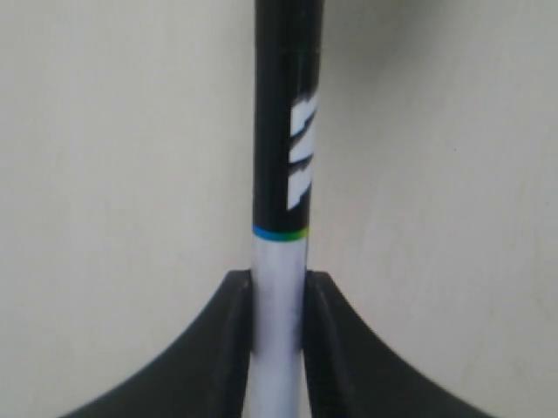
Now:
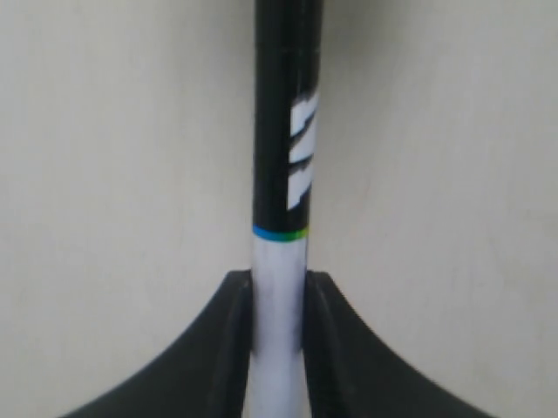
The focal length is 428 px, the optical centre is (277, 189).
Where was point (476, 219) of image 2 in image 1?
[557, 122]
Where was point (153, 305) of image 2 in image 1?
[203, 219]
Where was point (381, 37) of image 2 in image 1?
out of view
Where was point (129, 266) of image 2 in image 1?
[181, 176]
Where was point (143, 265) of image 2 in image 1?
[197, 174]
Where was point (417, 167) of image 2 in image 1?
[501, 66]
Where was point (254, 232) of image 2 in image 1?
moved
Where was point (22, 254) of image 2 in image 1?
[65, 163]
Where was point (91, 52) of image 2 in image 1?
out of view
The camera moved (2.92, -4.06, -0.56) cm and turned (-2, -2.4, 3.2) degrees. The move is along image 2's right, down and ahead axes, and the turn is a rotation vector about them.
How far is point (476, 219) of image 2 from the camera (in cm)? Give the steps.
Match in image 1: (557, 122)
Lens distortion: small
With the camera's turn undone = (557, 122) rotated by (2, 2.4, -3.2) degrees = (581, 88)
Parallax in y = 88 - 219 = -131 px
Pixels from centre = 88 - 189 = -101 px
Depth = (focal length · move down - pixels from centre · move ahead) / parallax = (428 · (-4.06) - (-101) · (-0.56)) / (-131) = (-1737.68 - 56.56) / (-131) = -1794.24 / (-131) = 13.7 cm
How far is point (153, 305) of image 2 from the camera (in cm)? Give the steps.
Match in image 1: (203, 219)
Lens distortion: small
With the camera's turn undone = (203, 219) rotated by (2, 2.4, -3.2) degrees = (223, 207)
Parallax in y = 207 - 305 = -98 px
Pixels from centre = 207 - 189 = 18 px
Depth = (focal length · move down - pixels from centre · move ahead) / parallax = (428 · (-4.06) - 18 · (-0.56)) / (-98) = (-1737.68 - (-10.08)) / (-98) = -1727.6 / (-98) = 17.6 cm
